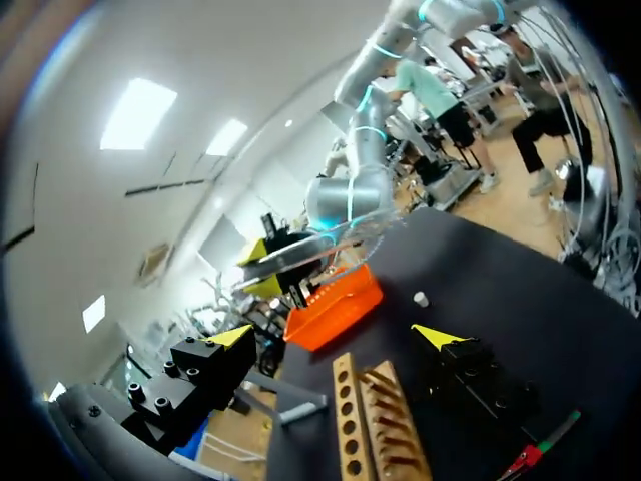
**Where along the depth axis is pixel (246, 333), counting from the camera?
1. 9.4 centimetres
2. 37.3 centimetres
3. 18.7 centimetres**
1

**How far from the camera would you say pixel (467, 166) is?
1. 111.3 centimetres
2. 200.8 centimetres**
2

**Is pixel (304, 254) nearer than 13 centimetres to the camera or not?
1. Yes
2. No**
2

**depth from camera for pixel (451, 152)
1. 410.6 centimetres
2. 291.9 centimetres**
2

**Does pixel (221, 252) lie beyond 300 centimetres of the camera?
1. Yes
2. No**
1

